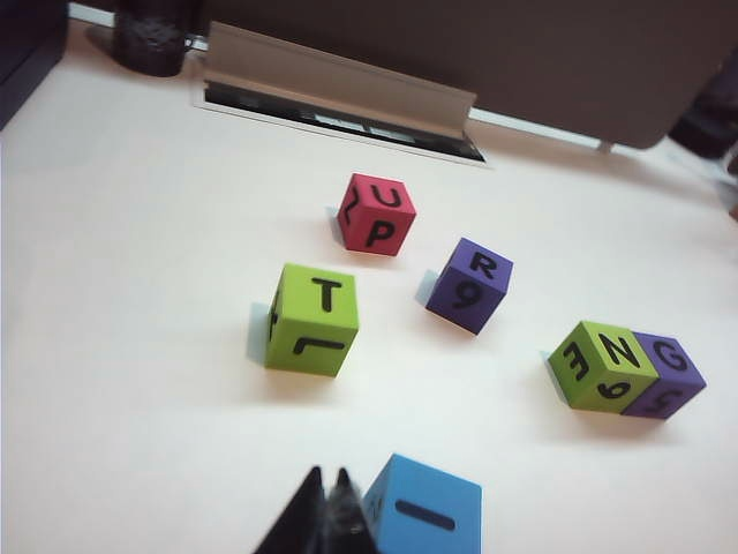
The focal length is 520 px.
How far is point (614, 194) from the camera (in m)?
0.81
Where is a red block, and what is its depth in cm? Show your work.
Position in the image: (377, 212)
Edges: (370, 252), (383, 179)
Size in pixels = √((383 − 370)² + (252 − 179)²) = 74 px
Actual size ≈ 6.8 cm
Distance = focal length × actual size ÷ size in pixels = 520 × 6.8 ÷ 74 = 47.8 cm
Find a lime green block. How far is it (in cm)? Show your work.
Position in the image: (314, 314)
Edges: (306, 372), (320, 270)
Size in pixels = √((320 − 306)² + (372 − 270)²) = 103 px
Actual size ≈ 6.9 cm
Distance = focal length × actual size ÷ size in pixels = 520 × 6.9 ÷ 103 = 34.8 cm
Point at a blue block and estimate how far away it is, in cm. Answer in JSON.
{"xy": [423, 510], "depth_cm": 25.5}
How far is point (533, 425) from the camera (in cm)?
39.1
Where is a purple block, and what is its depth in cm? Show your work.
Position in the image: (469, 289)
Edges: (454, 321), (489, 251)
Size in pixels = √((489 − 454)² + (321 − 251)²) = 78 px
Actual size ≈ 6.7 cm
Distance = focal length × actual size ÷ size in pixels = 520 × 6.7 ÷ 78 = 44.7 cm
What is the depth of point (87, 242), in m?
0.37
